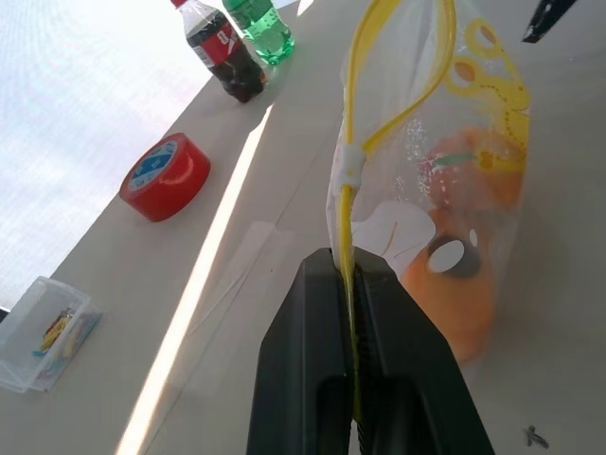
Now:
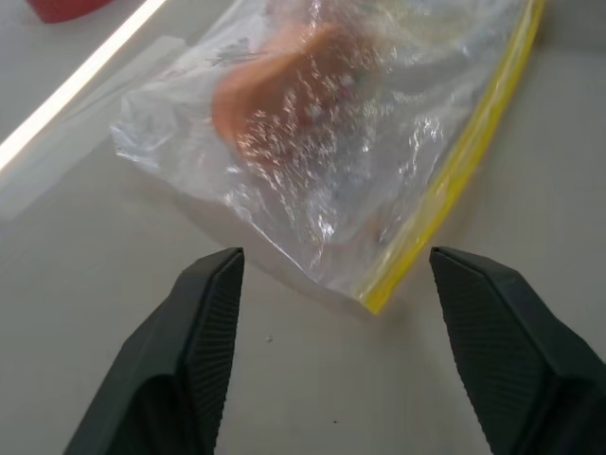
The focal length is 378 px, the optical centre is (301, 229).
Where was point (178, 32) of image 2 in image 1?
[267, 218]
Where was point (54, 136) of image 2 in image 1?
[196, 340]
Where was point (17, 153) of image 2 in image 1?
[170, 360]
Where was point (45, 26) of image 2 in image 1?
[153, 225]
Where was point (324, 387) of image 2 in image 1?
out of view
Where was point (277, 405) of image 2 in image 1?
out of view
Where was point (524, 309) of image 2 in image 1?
on the gripper
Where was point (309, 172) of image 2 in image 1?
hidden
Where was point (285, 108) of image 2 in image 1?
hidden
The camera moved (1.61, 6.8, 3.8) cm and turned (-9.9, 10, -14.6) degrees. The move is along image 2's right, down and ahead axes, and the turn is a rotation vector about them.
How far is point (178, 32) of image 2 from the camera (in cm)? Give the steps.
Same point in image 1: (267, 218)
Lens distortion: small
Without the rotation = (267, 218) rotated by (9.9, -10, 14.6) degrees = (210, 133)
Shift in y = 133 - 32 = 101 px
Pixels from centre = 133 - 229 = -96 px
Depth = (focal length × move down - pixels from centre × move ahead) / shift = (378 × 6.8 - (-96) × 3.8) / 101 = (2570.4 - (-364.8)) / 101 = 2935.2 / 101 = 29.1 cm
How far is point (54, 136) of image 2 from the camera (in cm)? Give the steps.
Same point in image 1: (196, 340)
Lens distortion: small
Without the rotation = (196, 340) rotated by (9.9, -10, 14.6) degrees = (107, 238)
Shift in y = 238 - 136 = 102 px
Pixels from centre = 238 - 229 = 9 px
Depth = (focal length × move down - pixels from centre × move ahead) / shift = (378 × 6.8 - 9 × 3.8) / 102 = (2570.4 - 34.2) / 102 = 2536.2 / 102 = 24.9 cm
